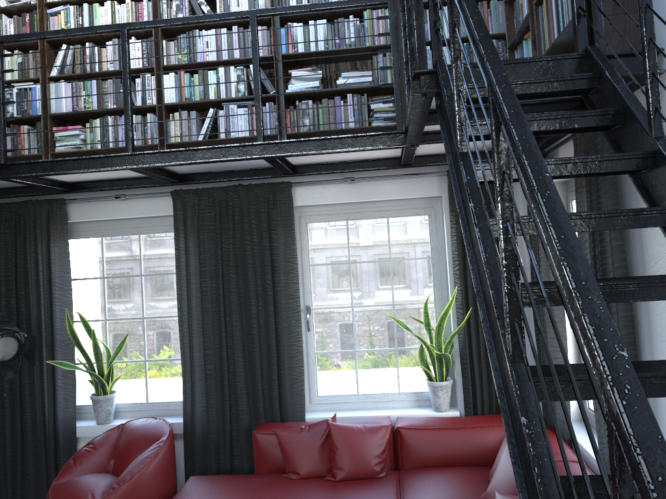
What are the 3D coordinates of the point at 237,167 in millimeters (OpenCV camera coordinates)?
(-721, -439, 4328)

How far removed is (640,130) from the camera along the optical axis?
1795 millimetres

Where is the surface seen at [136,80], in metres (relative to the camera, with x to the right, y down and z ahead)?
(-1.47, -1.09, 4.31)

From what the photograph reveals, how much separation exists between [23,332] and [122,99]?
77.2 inches

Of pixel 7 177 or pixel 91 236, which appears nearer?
pixel 7 177

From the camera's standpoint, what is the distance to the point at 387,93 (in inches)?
170

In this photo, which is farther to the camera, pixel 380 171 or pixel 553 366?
pixel 380 171

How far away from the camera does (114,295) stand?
184 inches

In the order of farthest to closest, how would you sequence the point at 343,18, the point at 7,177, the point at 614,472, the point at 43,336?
1. the point at 43,336
2. the point at 343,18
3. the point at 7,177
4. the point at 614,472

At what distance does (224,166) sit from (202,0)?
1.26 meters

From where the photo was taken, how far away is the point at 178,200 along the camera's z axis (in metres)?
4.43

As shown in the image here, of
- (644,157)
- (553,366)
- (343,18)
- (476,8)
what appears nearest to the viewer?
(553,366)

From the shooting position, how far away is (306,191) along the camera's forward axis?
4421 mm

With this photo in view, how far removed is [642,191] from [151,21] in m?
3.03

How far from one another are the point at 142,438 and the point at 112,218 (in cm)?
171

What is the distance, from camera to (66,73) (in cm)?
436

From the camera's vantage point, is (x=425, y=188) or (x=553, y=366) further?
(x=425, y=188)

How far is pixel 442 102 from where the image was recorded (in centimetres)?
221

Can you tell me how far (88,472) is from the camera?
3.95 m

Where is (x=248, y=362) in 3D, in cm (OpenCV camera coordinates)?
(-64, 103, 433)

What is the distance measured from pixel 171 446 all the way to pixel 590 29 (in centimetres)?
349

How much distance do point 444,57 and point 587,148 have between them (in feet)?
3.61

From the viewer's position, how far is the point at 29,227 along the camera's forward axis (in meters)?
4.52
